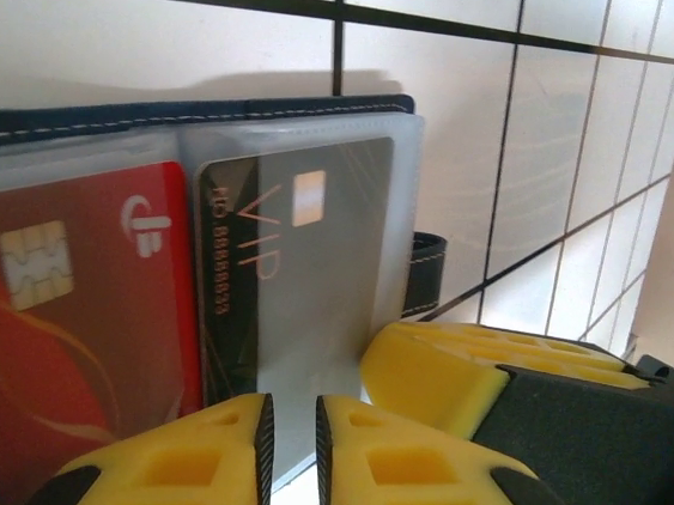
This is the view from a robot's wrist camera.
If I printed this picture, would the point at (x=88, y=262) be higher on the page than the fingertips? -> yes
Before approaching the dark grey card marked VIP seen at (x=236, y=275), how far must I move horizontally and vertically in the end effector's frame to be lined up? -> 1 centimeter to the left, 3 centimeters up
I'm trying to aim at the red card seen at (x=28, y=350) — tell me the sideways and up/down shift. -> 4 centimeters to the left, 3 centimeters up
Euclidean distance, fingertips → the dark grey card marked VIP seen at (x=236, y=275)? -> 3 centimeters
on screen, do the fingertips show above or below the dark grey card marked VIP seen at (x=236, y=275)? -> below
